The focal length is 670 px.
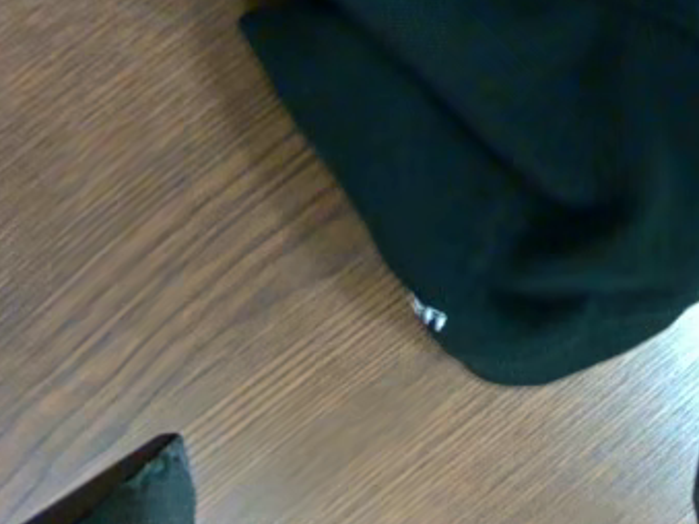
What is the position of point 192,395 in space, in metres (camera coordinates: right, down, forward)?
(-0.041, 0.036, 0.190)

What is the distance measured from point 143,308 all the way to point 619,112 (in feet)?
0.427

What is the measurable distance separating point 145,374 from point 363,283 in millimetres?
62

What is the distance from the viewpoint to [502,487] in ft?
0.695

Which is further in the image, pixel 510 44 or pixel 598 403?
pixel 598 403

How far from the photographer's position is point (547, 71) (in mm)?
150

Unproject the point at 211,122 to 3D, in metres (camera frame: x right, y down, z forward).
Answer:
(-0.034, -0.035, 0.176)

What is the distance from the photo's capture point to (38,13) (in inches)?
6.49

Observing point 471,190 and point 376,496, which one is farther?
point 376,496

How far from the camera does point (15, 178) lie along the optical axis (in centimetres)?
17.2

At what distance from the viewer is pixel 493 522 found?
0.214 m

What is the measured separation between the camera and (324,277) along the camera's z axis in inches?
7.43

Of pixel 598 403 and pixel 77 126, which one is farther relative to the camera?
pixel 598 403

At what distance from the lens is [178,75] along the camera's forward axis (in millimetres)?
172

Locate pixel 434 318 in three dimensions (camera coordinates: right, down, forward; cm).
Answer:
(2.2, 1.5, 17.2)

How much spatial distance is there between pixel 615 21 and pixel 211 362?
0.445 feet

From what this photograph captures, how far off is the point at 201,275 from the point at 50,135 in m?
0.049

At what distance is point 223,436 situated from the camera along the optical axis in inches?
7.64

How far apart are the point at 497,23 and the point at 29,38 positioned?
109 millimetres

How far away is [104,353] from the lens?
184mm

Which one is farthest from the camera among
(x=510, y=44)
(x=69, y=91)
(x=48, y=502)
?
(x=48, y=502)

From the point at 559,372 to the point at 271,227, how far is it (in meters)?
0.091

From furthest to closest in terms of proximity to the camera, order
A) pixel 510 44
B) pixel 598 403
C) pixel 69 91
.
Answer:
pixel 598 403 > pixel 69 91 > pixel 510 44
